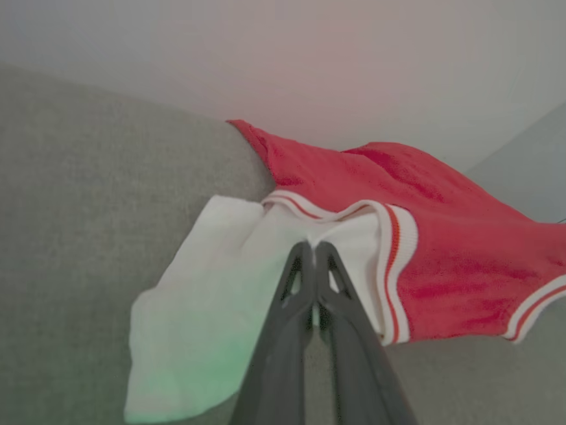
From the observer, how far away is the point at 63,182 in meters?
0.192

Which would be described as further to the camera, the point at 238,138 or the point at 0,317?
the point at 238,138

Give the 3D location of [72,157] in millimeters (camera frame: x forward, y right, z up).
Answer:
(204, -128, 34)

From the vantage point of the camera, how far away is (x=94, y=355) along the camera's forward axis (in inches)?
5.88

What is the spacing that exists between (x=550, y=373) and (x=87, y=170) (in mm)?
468

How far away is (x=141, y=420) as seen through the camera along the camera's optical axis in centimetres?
14.2

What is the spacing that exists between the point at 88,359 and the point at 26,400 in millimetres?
24

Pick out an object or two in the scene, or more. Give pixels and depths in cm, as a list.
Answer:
- grey fabric counter (30, 237): 16.6 cm

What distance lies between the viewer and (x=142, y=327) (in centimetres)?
16.3

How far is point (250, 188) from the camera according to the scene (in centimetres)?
25.9

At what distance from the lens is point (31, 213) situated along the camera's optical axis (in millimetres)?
173

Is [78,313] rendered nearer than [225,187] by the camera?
Yes

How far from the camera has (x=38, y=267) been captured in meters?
0.160

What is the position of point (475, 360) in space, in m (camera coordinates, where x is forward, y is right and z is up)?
(0.265, 0.168, -0.130)

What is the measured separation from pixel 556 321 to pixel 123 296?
0.507 meters

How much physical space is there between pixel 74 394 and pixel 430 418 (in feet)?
0.693

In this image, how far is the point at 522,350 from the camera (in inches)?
12.29
